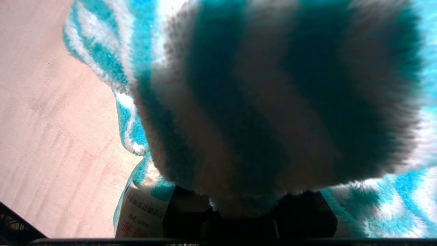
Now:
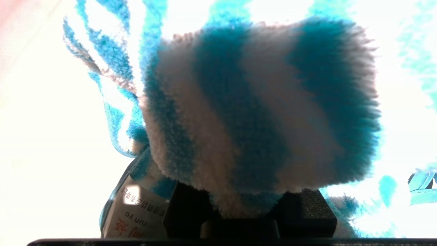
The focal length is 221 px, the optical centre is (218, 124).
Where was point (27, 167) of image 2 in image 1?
[66, 87]
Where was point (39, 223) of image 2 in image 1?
[77, 138]
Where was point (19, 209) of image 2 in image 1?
[61, 124]
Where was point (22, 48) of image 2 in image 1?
out of view
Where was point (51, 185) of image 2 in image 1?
[86, 105]
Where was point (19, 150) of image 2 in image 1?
[59, 70]
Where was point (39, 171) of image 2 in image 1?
[75, 91]
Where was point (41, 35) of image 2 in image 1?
out of view
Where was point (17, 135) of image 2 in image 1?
[57, 56]
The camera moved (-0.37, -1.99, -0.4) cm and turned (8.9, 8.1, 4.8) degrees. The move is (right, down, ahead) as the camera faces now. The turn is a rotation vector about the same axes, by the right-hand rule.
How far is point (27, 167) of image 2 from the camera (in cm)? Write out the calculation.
In image 1: (66, 87)
Lens distortion: small
Without the rotation = (66, 87) rotated by (-8.9, -8.1, -4.8) degrees = (15, 135)
Shift in y = 135 - 167 = -32 px
Pixels from centre = 135 - 124 = 11 px
Depth = (focal length * move down - pixels from centre * move ahead) / shift = (221 * (-1.99) - 11 * (-0.4)) / (-32) = (-439.79 - (-4.4)) / (-32) = -435.39 / (-32) = 13.6 cm
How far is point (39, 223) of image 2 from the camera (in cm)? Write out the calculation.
In image 1: (77, 138)
Lens distortion: small
Without the rotation = (77, 138) rotated by (-8.9, -8.1, -4.8) degrees = (27, 192)
Shift in y = 192 - 223 = -31 px
Pixels from centre = 192 - 124 = 68 px
Depth = (focal length * move down - pixels from centre * move ahead) / shift = (221 * (-1.99) - 68 * (-0.4)) / (-31) = (-439.79 - (-27.2)) / (-31) = -412.59 / (-31) = 13.3 cm
